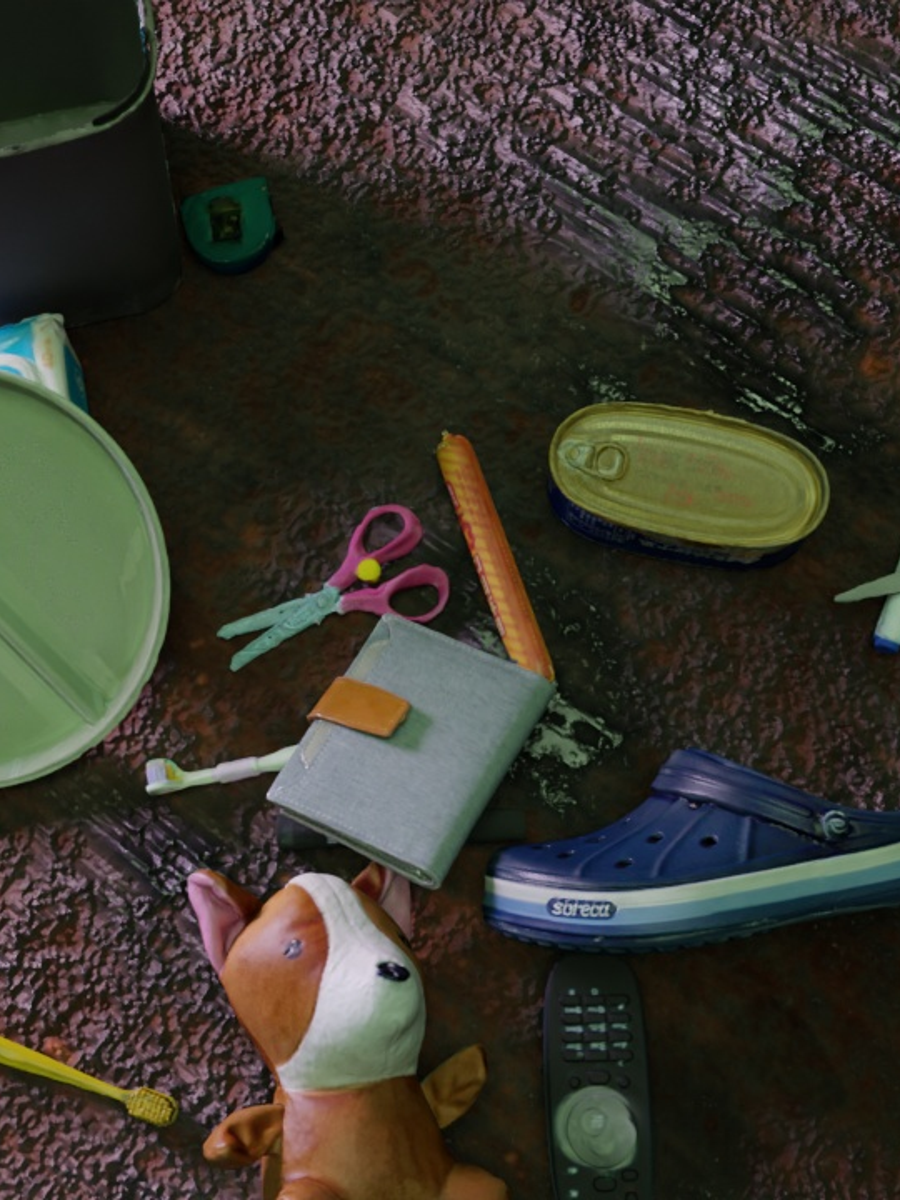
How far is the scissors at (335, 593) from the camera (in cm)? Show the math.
Edges: (229, 669), (433, 565)
Physical span across the view ≈ 12.7 cm
Span in pixels = √((433 − 229)² + (669 − 565)²) = 229 px
Focal length ≈ 1530 px
Distance = focal length × physical span / span in pixels = 1530 × 12.7 / 229 = 84.9 cm
